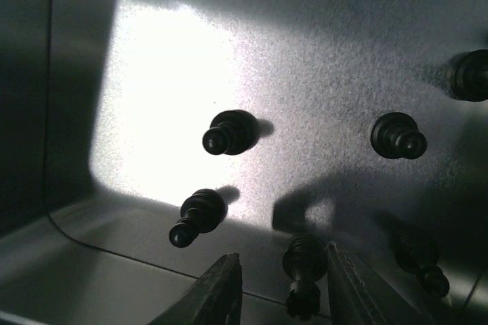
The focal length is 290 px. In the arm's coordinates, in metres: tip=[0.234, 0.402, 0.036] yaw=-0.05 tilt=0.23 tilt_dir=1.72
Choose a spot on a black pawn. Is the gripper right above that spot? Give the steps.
Black pawn: pixel (487, 72)
Spot straight below the gripper: (291, 254)
Gap right in the image ≈ 0.056 m
Gap up in the image ≈ 0.061 m
Image right, in the arm's axes = (cos(yaw), sin(yaw)) = (cos(-0.05), sin(-0.05)) = (0.999, -0.050)
Image up, in the arm's axes = (-sin(yaw), cos(yaw)) = (0.050, 0.999)
Move = gap right * image right + gap up * image up = 0.056 * (0.999, -0.050) + 0.061 * (0.050, 0.999) = (0.059, 0.058) m
Target = tip + move = (0.234, 0.402) + (0.059, 0.058) = (0.293, 0.460) m
Length of the move = sqrt(0.059^2 + 0.058^2) = 0.083 m
Lined up (within 0.02 m)? 0.083 >= 0.02, so no
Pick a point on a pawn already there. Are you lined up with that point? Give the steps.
Pawn already there: pixel (204, 206)
Spot straight below the gripper: (291, 254)
Gap right in the image ≈ -0.032 m
Gap up in the image ≈ 0.016 m
Image right, in the arm's axes = (cos(yaw), sin(yaw)) = (cos(-0.05), sin(-0.05)) = (0.999, -0.050)
Image up, in the arm's axes = (-sin(yaw), cos(yaw)) = (0.050, 0.999)
Move = gap right * image right + gap up * image up = -0.032 * (0.999, -0.050) + 0.016 * (0.050, 0.999) = (-0.031, 0.018) m
Target = tip + move = (0.234, 0.402) + (-0.031, 0.018) = (0.203, 0.420) m
Length of the move = sqrt((-0.031)^2 + 0.018^2) = 0.036 m
Lined up (within 0.02 m)? 0.036 >= 0.02, so no
